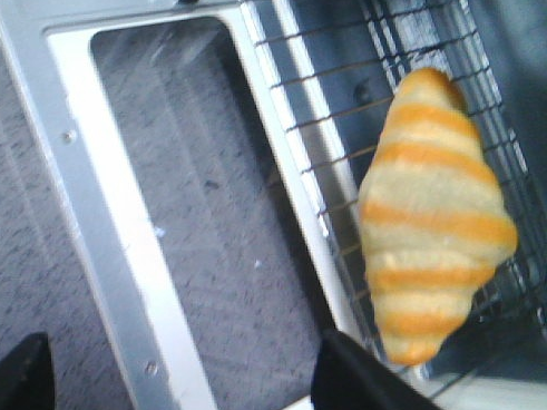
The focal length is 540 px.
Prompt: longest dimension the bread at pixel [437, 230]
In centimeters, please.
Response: 13.8 cm

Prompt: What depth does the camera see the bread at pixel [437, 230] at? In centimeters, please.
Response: 26.3 cm

